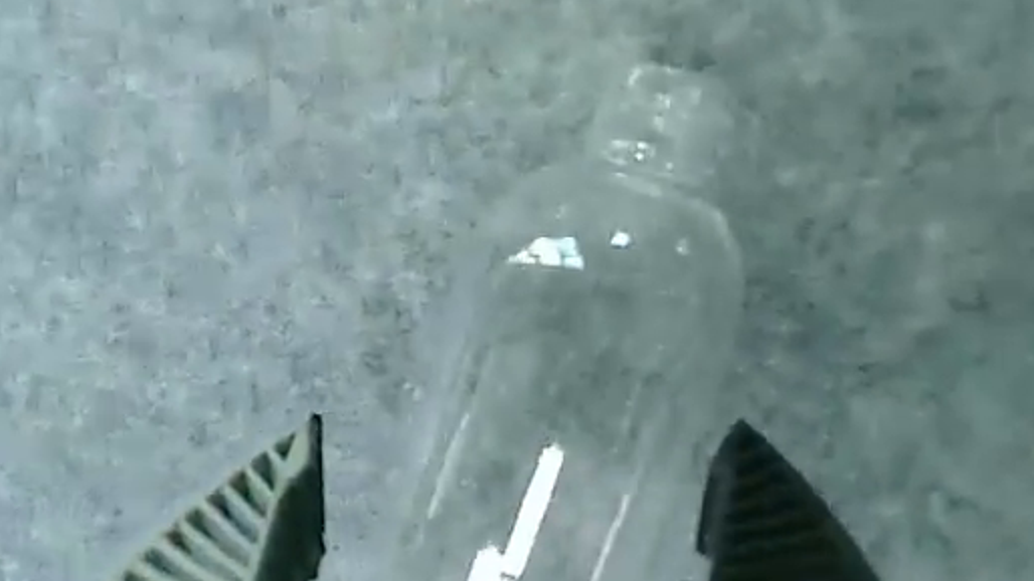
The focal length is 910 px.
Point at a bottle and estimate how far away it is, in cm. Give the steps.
Location: (602, 282)
Endpoints: (437, 421), (685, 477)
Size in the image = √((685 - 437)² + (477 - 421)²) = 254 px
Actual size ≈ 4.4 cm
Depth = focal length · actual size / size in the image = 910 · 4.4 / 254 = 15.8 cm
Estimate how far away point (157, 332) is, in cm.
17.7
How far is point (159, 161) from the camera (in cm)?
17.5
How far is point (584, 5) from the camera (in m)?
0.155
